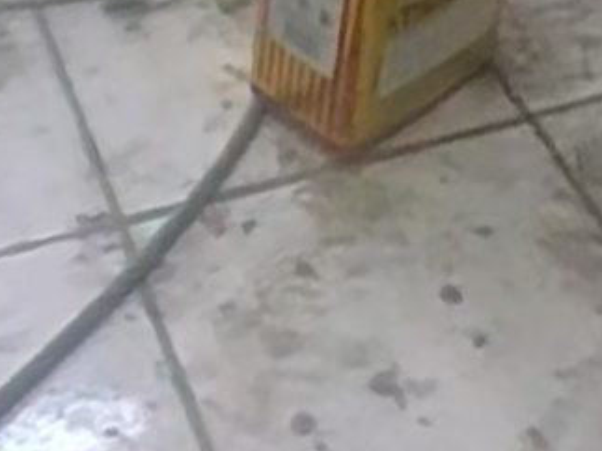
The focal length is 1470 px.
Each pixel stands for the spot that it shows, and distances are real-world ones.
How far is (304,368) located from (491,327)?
0.400ft

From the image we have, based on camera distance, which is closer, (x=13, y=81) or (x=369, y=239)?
(x=369, y=239)

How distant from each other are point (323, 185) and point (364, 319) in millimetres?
136

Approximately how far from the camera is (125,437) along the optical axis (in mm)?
867

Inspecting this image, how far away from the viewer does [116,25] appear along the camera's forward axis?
1173 mm

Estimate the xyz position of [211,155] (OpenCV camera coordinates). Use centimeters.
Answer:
(-6.3, -5.0, 104.1)

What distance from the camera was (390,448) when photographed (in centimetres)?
85.4

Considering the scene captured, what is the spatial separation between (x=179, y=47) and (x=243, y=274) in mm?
244

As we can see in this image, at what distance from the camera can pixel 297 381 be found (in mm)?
893

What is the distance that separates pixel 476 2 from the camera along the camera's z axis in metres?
1.014

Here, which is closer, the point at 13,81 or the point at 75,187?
the point at 75,187

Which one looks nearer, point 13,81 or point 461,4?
point 461,4

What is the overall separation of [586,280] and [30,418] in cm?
36.4

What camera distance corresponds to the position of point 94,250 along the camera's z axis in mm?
982

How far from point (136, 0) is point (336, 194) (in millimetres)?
277

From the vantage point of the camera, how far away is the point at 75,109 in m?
1.070

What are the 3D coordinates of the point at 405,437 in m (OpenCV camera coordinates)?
(0.061, 0.123, 0.859)

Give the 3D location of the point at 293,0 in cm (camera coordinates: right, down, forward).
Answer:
(-0.5, -14.9, 96.9)

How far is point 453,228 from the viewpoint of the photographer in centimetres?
98.7

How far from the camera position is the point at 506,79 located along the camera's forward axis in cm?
110.2
